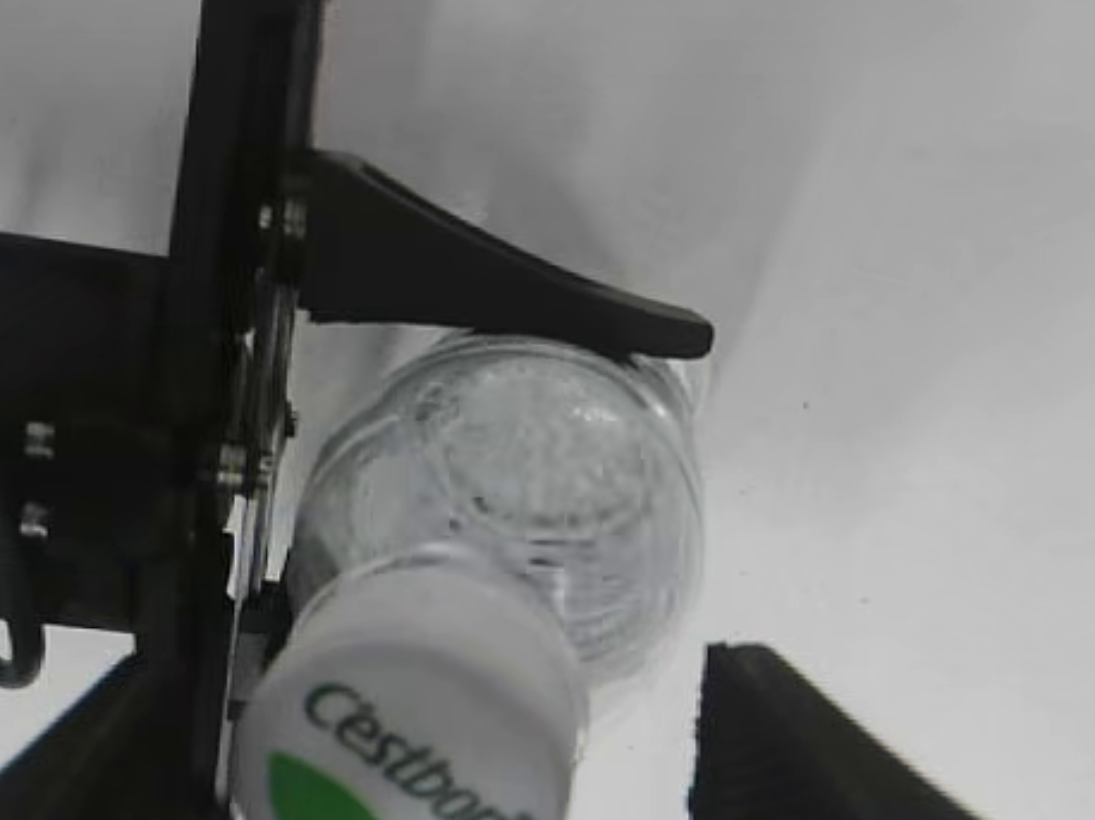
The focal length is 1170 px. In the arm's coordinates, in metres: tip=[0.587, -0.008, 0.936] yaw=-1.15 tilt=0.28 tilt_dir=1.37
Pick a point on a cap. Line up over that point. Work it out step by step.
Cap: pixel (407, 782)
Where the gripper would land: (444, 737)
Error right in the image ≈ 0.001 m
Error up in the image ≈ 0.007 m (measured in the arm's xy plane; from this camera angle, the point appears below the landing spot)
Image right, in the arm's axes = (cos(yaw), sin(yaw)) = (cos(-1.15), sin(-1.15)) = (0.408, -0.913)
Image up, in the arm's axes = (-sin(yaw), cos(yaw)) = (0.913, 0.408)
Move = error right × image right + error up × image up = 0.001 × (0.408, -0.913) + 0.007 × (0.913, 0.408) = (0.007, 0.002) m
Goal = tip + move = (0.587, -0.008) + (0.007, 0.002) = (0.594, -0.006) m
Length of the move = √(0.007² + 0.002²) = 0.007 m
Lined up to begin with (within 0.02 m)? 0.007 < 0.02, so yes
